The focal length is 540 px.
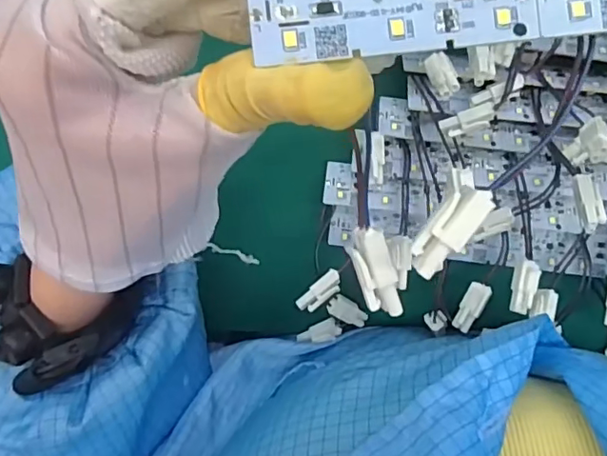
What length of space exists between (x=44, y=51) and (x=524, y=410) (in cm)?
19.3

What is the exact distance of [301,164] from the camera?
29.6 centimetres

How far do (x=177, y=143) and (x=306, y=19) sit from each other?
44 millimetres

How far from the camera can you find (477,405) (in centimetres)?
17.3

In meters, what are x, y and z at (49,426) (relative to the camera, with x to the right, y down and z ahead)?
(-0.092, 0.071, 0.214)

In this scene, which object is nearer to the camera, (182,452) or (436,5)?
(436,5)

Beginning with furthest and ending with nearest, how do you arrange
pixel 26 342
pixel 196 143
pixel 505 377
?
pixel 26 342 → pixel 505 377 → pixel 196 143

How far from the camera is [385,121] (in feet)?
0.902

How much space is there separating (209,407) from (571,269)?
19.9 centimetres

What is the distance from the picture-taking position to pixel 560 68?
0.877ft

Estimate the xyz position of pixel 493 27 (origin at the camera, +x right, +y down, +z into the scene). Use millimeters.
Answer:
(42, -45, 115)

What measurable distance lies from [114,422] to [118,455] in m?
0.018

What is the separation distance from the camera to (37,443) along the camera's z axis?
0.706 feet

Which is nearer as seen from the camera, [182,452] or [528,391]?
[528,391]

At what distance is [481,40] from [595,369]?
0.147 metres

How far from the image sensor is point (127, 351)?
0.753 ft

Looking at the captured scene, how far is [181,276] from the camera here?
24.7 cm

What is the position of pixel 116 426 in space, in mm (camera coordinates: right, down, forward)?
(-70, 73, 220)

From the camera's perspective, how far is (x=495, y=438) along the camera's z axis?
0.173m

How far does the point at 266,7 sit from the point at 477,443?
13.6 centimetres

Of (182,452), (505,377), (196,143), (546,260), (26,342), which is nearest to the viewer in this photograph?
(196,143)

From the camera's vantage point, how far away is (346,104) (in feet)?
0.359

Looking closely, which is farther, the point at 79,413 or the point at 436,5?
the point at 79,413
